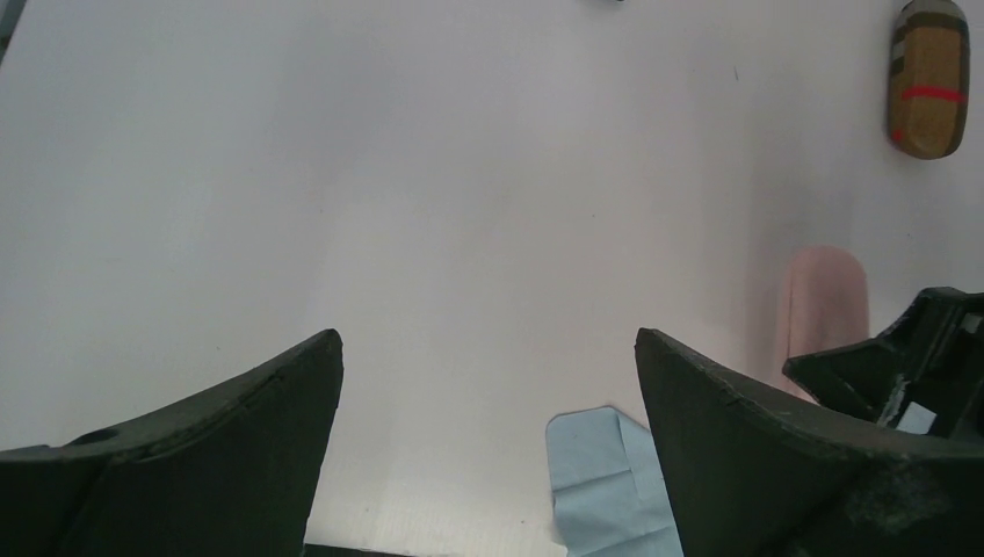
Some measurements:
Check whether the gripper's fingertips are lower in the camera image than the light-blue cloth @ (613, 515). No.
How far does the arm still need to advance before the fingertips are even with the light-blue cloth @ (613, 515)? ~1.7 centimetres.
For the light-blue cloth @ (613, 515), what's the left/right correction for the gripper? Right: 8.8 centimetres.
